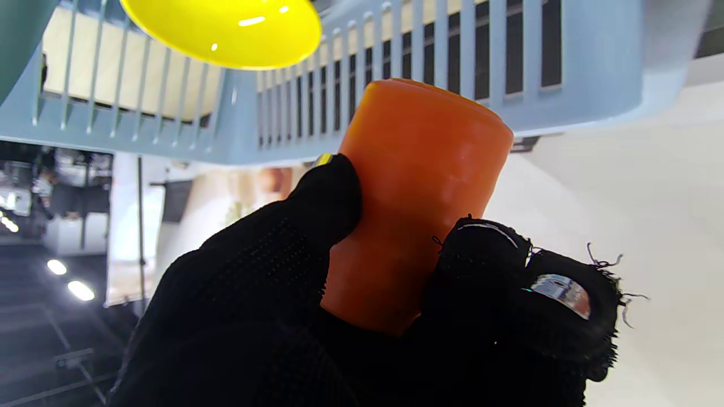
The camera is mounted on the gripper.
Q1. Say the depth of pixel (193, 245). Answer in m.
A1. Estimated at 0.852 metres.

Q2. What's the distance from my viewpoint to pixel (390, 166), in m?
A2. About 0.106 metres.

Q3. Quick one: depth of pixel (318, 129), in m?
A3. I'd say 0.326 metres.

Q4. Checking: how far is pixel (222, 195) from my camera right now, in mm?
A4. Pixel (222, 195) sits about 797 millimetres away.

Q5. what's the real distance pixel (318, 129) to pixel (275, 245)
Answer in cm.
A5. Straight line: 26.7 centimetres.

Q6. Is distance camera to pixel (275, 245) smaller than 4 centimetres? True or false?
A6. false

